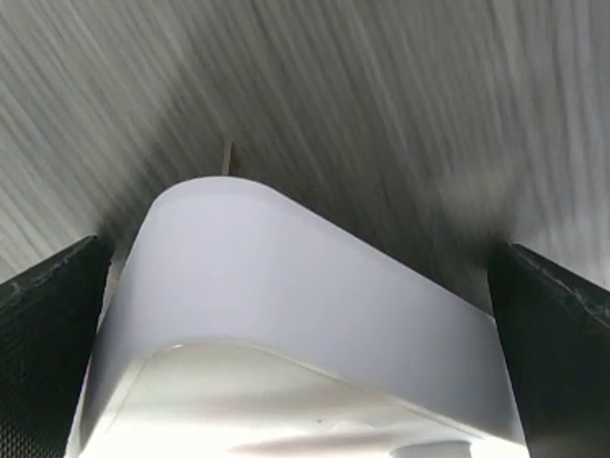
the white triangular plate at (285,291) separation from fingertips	0.04 metres
